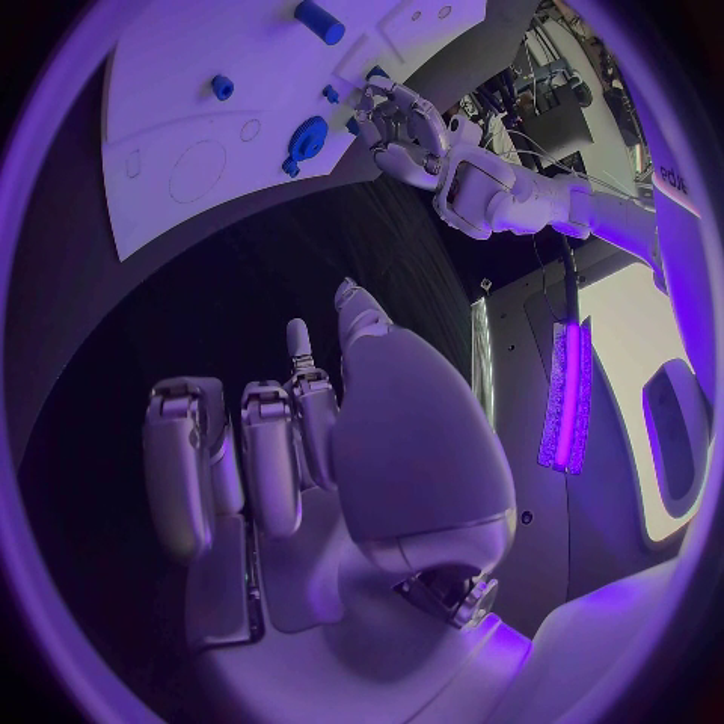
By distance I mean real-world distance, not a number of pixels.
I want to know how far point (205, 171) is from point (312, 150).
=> approximately 14.9 cm
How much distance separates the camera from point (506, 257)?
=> approximately 232.1 cm
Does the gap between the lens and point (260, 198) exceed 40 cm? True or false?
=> false
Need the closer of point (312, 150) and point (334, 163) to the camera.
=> point (312, 150)
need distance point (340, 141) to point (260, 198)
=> approximately 16.3 cm
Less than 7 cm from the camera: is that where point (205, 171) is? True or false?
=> false
